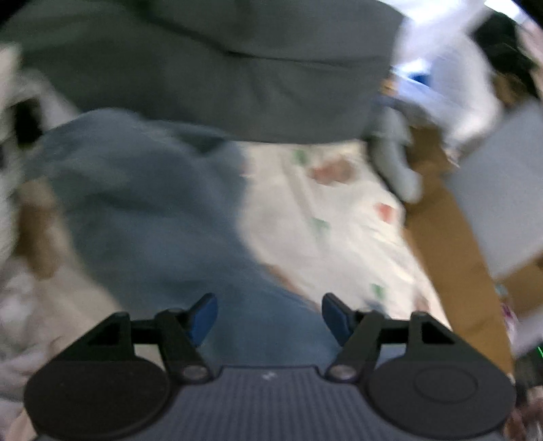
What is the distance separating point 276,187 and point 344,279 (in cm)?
22.3

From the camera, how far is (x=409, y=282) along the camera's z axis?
24.47 inches

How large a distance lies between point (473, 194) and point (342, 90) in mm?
580

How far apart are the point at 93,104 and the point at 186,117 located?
0.583 feet

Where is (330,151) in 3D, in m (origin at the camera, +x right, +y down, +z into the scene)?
(0.155, -0.229, 0.605)

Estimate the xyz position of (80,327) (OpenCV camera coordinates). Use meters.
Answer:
(-0.209, 0.096, 0.204)

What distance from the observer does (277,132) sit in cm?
53.2

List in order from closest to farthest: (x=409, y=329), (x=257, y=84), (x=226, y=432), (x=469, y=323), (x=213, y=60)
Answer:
(x=226, y=432) < (x=409, y=329) < (x=213, y=60) < (x=257, y=84) < (x=469, y=323)

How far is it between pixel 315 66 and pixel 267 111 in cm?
14.3

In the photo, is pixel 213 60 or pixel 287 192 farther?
pixel 287 192

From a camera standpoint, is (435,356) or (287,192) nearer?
(435,356)

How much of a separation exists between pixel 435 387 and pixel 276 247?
0.372 meters

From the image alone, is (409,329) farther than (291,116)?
No

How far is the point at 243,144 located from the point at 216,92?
0.132 meters

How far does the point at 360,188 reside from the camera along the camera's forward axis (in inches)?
23.82

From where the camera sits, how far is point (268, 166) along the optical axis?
1.651 feet

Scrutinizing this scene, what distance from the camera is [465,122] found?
0.551 m

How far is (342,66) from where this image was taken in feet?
1.453

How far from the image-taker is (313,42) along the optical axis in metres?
0.370

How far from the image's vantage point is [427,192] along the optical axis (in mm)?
745

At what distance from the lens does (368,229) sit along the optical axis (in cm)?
59.0

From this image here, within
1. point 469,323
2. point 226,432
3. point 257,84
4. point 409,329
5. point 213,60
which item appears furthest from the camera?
point 469,323

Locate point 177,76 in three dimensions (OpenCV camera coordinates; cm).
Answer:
(-15.2, -26.9, 32.7)
